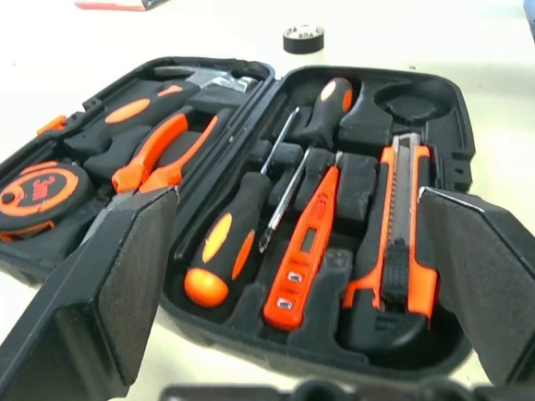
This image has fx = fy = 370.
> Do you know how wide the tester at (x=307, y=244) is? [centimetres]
About 2 centimetres
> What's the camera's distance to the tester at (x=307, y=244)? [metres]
About 0.18 metres
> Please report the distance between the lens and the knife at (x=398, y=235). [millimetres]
About 184 millimetres
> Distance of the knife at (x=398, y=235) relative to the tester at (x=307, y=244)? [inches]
About 2 inches
